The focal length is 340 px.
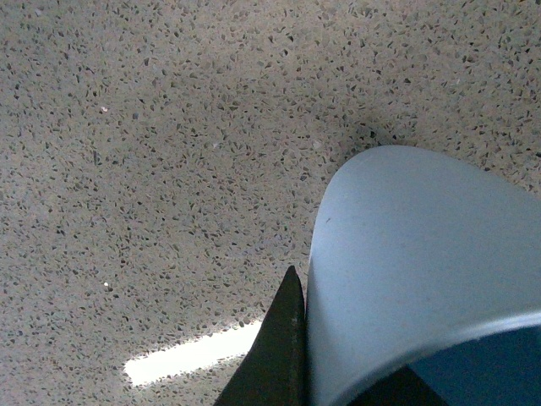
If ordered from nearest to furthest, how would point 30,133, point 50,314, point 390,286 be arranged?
point 390,286 → point 30,133 → point 50,314

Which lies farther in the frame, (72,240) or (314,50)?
(72,240)

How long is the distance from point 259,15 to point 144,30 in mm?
51

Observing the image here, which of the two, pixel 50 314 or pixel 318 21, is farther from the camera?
pixel 50 314

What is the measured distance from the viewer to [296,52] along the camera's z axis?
0.143 meters

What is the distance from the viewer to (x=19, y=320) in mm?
187

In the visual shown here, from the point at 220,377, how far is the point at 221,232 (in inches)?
3.22

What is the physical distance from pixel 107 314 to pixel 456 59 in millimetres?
209

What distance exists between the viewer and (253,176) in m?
0.160

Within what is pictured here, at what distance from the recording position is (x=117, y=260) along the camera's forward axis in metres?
0.175

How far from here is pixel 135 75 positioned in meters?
0.152

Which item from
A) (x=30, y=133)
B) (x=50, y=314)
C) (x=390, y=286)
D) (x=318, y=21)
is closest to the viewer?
(x=390, y=286)

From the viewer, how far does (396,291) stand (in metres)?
0.061

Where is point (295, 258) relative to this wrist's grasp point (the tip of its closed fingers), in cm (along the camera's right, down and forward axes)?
(0.4, 0.3, 6.5)

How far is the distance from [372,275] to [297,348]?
0.021 meters

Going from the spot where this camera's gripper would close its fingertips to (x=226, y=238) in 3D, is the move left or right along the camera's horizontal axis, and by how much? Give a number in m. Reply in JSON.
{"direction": "left", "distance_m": 0.030}

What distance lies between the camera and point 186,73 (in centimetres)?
15.0

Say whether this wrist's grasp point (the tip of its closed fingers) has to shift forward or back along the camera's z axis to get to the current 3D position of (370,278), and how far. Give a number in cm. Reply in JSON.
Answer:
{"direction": "back", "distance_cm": 3.4}

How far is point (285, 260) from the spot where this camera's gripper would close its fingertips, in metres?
0.066

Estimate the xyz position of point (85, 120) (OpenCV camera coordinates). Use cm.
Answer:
(-8.8, -4.2, 15.9)

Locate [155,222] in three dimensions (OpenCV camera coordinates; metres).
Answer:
(-0.057, 0.007, 0.169)

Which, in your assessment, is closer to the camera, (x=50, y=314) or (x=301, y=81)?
(x=301, y=81)

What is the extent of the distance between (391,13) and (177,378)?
20.8 cm

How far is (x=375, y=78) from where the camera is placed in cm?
14.3

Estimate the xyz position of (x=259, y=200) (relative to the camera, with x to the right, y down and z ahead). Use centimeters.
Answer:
(-0.5, -0.4, 16.2)

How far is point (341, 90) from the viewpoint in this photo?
0.145 metres

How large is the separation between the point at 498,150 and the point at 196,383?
19.0cm
